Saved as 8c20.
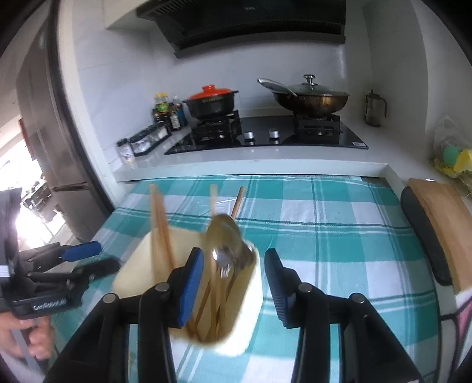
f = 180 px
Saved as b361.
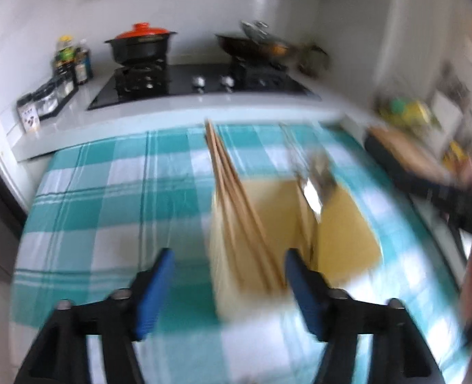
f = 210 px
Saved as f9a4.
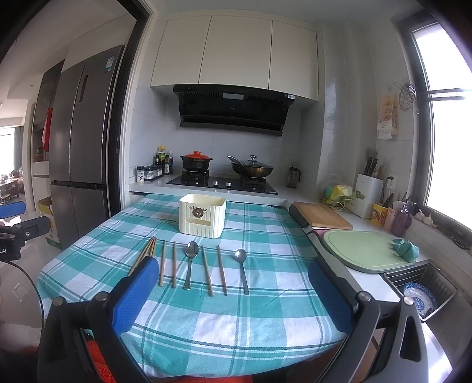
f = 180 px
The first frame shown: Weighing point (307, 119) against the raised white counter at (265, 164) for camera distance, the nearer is the raised white counter at (265, 164).
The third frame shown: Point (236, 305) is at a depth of 0.354 m.
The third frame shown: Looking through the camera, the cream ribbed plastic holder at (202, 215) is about 0.619 m away.
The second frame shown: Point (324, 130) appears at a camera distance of 0.588 m.
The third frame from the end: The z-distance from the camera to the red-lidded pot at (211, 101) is 0.657 m.
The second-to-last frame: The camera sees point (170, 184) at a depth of 0.363 m.
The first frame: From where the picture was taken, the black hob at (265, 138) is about 0.620 m away.
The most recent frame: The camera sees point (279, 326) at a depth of 0.297 m.
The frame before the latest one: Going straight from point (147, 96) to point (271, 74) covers 0.406 m.
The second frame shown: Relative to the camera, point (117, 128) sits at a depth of 0.432 m.
